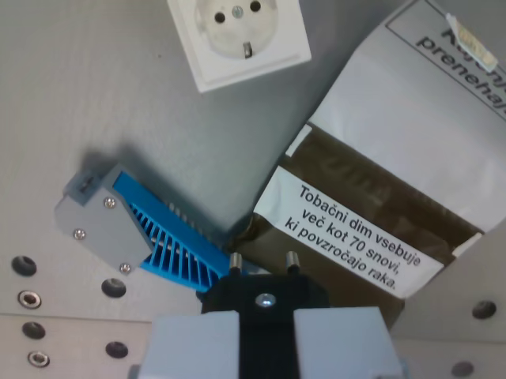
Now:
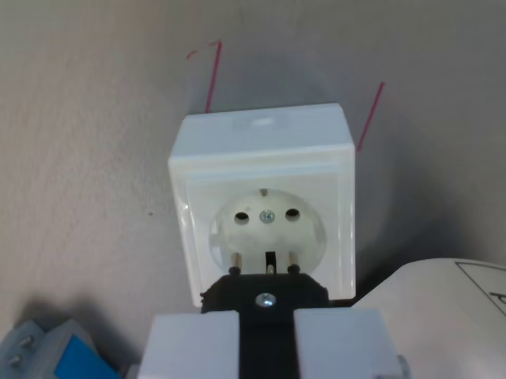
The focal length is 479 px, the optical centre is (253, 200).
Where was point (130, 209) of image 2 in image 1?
[144, 55]
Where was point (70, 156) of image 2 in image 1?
[93, 18]
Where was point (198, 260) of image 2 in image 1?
[193, 48]
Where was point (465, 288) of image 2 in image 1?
[400, 49]
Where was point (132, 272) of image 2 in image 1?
[156, 112]
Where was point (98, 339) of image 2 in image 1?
[142, 177]
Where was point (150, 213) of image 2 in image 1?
[159, 56]
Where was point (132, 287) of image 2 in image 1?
[158, 125]
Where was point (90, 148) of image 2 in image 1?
[106, 8]
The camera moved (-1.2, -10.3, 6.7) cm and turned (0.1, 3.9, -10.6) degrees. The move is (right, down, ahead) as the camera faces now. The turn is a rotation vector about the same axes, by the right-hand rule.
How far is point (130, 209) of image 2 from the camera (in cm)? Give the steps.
Same point in image 1: (144, 55)
Lens distortion: small
With the camera's turn undone = (144, 55) rotated by (-0.1, -3.9, 10.6) degrees = (139, 33)
Shift in y = 33 − 209 = -176 px
Pixels from centre = 33 − 200 = -167 px
Depth = (focal length × move down − pixels from centre × move ahead) / shift = (479 × (-10.3) − (-167) × 6.7) / (-176) = (-4933.7 − (-1118.9)) / (-176) = -3814.8 / (-176) = 21.7 cm
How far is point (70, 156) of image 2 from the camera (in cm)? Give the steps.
Same point in image 1: (93, 18)
Lens distortion: small
With the camera's turn undone = (93, 18) rotated by (-0.1, -3.9, 10.6) degrees = (94, -15)
Shift in y = -15 − 156 = -171 px
Pixels from centre = -15 − 200 = -215 px
Depth = (focal length × move down − pixels from centre × move ahead) / shift = (479 × (-10.3) − (-215) × 6.7) / (-171) = (-4933.7 − (-1440.5)) / (-171) = -3493.2 / (-171) = 20.4 cm
